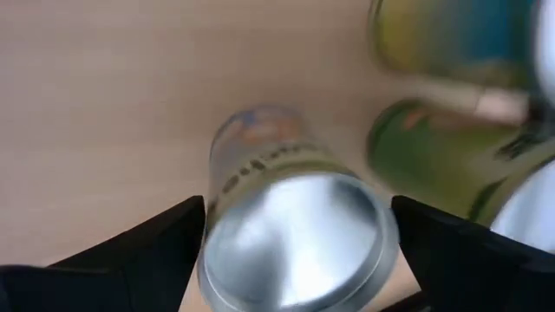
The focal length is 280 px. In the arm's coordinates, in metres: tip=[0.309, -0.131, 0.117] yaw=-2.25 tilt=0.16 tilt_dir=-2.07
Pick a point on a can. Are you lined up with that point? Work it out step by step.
Can: at (299, 252)
Spot straight below the gripper: (302, 205)
Gap right in the picture ≈ -0.004 m
Gap up in the picture ≈ -0.013 m
Picture right, in the arm's axes = (cos(yaw), sin(yaw)) = (cos(-2.25), sin(-2.25)) = (-0.628, -0.778)
Picture up, in the arm's axes = (-sin(yaw), cos(yaw)) = (0.778, -0.628)
Move = gap right * picture right + gap up * picture up = -0.004 * (-0.628, -0.778) + (-0.013) * (0.778, -0.628) = (-0.008, 0.011) m
New position = tip + move = (0.309, -0.131) + (-0.008, 0.011) = (0.301, -0.120) m
Distance to move = sqrt((-0.008)^2 + 0.011^2) = 0.014 m
Lined up (within 0.02 m)? 0.014 < 0.02, so yes
